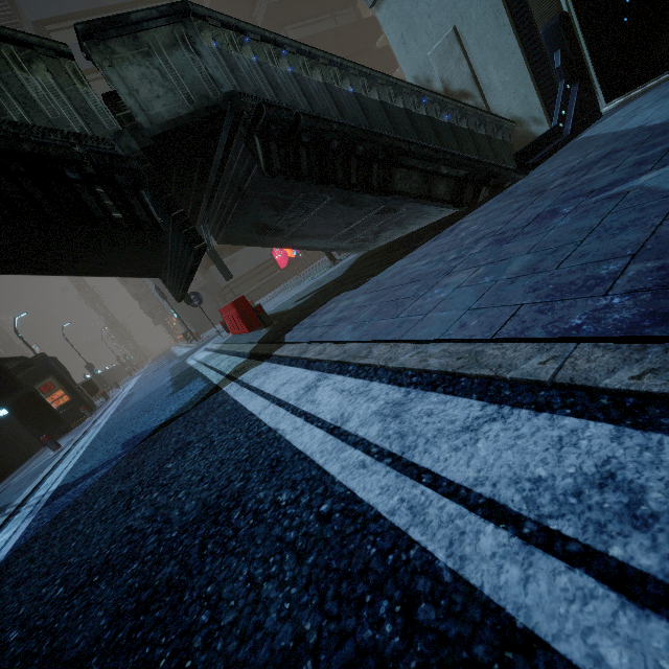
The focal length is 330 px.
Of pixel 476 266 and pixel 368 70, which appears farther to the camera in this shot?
pixel 368 70

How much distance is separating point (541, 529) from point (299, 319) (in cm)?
544

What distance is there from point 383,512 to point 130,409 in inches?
385

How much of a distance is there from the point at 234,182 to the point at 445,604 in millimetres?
6175

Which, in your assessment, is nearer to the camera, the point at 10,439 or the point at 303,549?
the point at 303,549

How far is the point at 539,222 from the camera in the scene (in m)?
3.25

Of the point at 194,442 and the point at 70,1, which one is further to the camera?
the point at 70,1

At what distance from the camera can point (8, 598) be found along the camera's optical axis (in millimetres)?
2559

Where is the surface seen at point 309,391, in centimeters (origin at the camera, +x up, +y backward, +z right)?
(-49, -285, -21)

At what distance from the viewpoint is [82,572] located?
89.1 inches

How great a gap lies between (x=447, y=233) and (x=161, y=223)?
423 cm

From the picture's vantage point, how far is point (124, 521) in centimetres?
262

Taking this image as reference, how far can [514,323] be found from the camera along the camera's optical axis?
73.9 inches

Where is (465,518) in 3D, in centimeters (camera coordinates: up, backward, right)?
(-60, -109, 43)

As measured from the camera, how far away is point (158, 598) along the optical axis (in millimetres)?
1592

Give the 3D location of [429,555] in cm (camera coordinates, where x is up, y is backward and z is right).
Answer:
(-70, -105, 30)

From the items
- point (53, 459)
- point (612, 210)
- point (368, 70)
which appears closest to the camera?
point (612, 210)

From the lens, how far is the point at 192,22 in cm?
405

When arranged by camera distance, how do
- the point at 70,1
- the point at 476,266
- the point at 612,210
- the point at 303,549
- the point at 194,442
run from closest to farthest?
the point at 303,549, the point at 612,210, the point at 476,266, the point at 194,442, the point at 70,1

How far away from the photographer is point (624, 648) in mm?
669

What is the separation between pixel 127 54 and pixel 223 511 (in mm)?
4835

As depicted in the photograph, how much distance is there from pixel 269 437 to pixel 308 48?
16.9ft

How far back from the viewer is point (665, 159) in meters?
2.84
